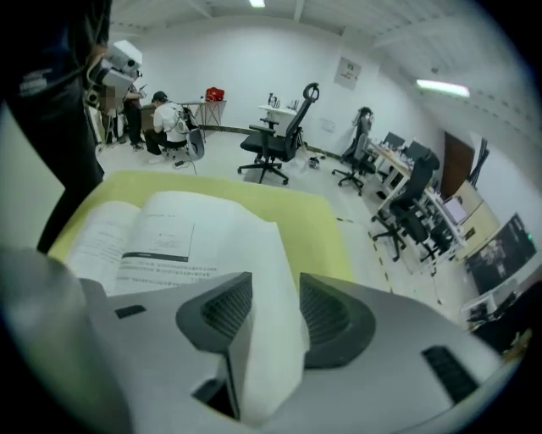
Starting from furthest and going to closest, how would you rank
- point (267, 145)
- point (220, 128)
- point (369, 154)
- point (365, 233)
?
point (220, 128) > point (369, 154) > point (365, 233) > point (267, 145)

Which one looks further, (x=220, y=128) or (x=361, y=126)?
(x=220, y=128)

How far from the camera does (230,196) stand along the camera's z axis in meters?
0.26

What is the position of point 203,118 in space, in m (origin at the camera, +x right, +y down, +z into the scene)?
(-1.616, -2.245, 2.393)

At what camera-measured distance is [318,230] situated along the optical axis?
25.6 centimetres

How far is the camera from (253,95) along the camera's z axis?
218.1cm

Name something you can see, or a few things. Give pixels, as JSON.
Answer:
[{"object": "curled white page", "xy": [271, 339]}, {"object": "printed pages", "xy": [152, 246]}]

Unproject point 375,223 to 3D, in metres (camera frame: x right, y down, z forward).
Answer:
(1.484, 0.147, 1.532)

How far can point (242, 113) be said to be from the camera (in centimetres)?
248.7

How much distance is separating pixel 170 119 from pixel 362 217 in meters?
2.87

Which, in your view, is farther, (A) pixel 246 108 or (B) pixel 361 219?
(A) pixel 246 108

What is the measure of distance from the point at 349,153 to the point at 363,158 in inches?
9.72

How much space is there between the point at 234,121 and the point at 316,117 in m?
1.91

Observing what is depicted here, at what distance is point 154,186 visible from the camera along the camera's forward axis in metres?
0.23

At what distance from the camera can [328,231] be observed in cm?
25.9

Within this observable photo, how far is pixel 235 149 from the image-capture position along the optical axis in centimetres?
212.7

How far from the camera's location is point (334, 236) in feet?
0.83

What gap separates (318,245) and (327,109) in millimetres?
3197
